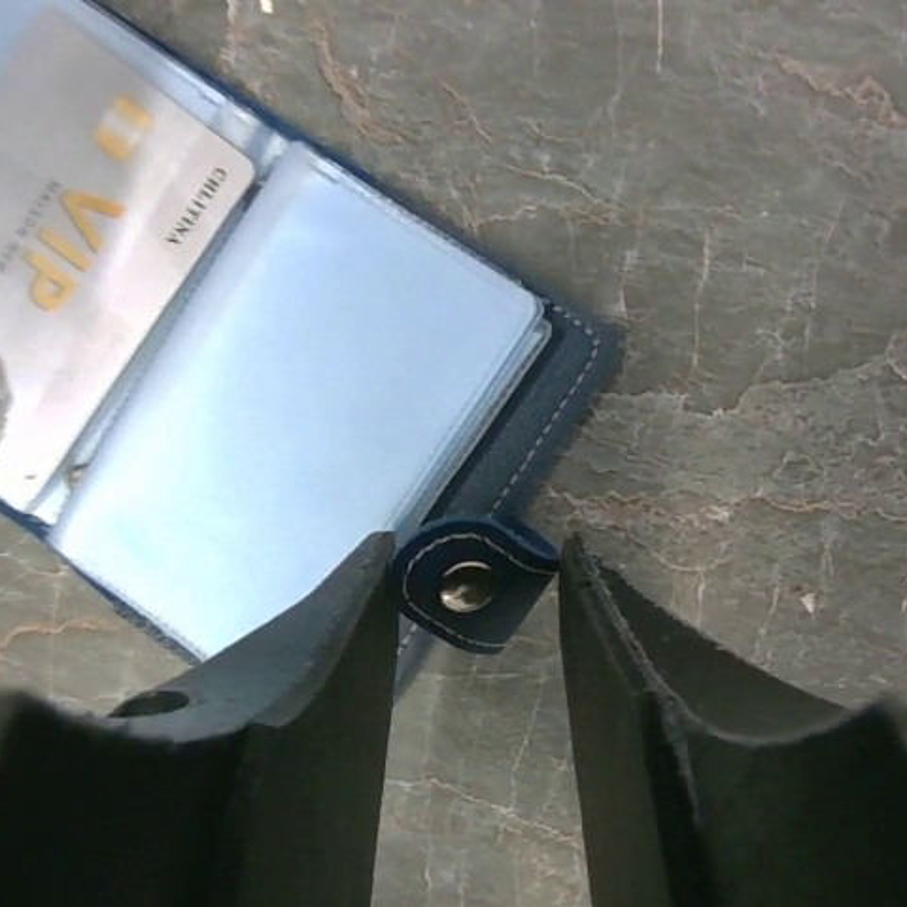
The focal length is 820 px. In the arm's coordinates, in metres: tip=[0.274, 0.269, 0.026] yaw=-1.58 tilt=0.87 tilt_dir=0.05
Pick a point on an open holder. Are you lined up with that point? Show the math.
Open holder: at (295, 397)
Going straight down, the gripper lands at: (478, 548)
Gap right in the picture ≈ -0.037 m
Gap up in the picture ≈ 0.028 m
Picture right, in the arm's axes = (cos(yaw), sin(yaw)) = (cos(-1.58), sin(-1.58)) = (-0.009, -1.000)
Picture up, in the arm's axes = (-sin(yaw), cos(yaw)) = (1.000, -0.009)
Move = gap right × picture right + gap up × picture up = -0.037 × (-0.009, -1.000) + 0.028 × (1.000, -0.009) = (0.028, 0.037) m
New position = tip + move = (0.274, 0.269) + (0.028, 0.037) = (0.302, 0.306) m
Distance to move = √(0.028² + 0.037²) = 0.046 m
Lined up (within 0.02 m)? 0.046 ≥ 0.02, so no
